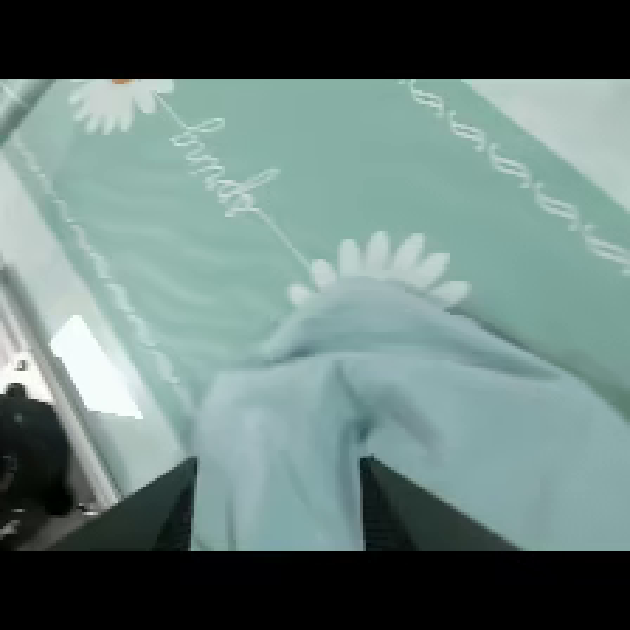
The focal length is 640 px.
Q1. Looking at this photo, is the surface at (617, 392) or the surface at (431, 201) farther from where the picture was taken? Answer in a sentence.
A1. From the camera's viewpoint, the farther of the surface at (617, 392) and the surface at (431, 201) is the surface at (431, 201).

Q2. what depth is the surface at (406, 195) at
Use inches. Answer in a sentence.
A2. The surface at (406, 195) appears at a camera distance of 14.5 in.

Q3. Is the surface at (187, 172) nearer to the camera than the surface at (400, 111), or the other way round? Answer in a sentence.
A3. Between the surface at (400, 111) and the surface at (187, 172), the one closer to the camera is the surface at (400, 111).

